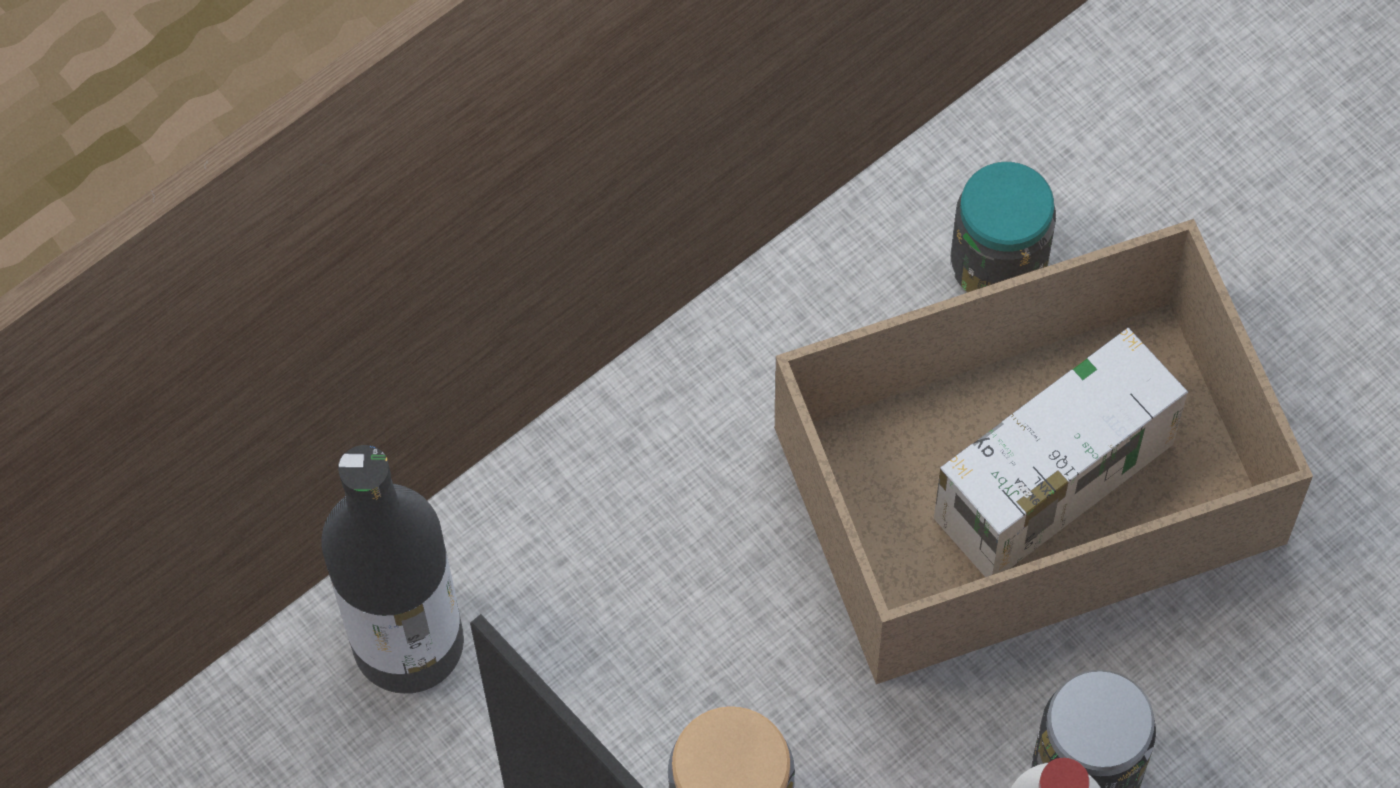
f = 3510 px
Now determine: the jar located at (1002, 225) or the spot at pixel (462, 399), which is farther from the camera? Answer: the spot at pixel (462, 399)
what is distance between the box located at (1059, 454) and the jar located at (1002, 225)
(Unit: m) Answer: 0.17 m
I want to know how far the box located at (1059, 454) is from the camera. (Unit: m) Answer: 2.32 m
Find the depth of the bottle located at (391, 578). (Unit: m) Answer: 2.18 m
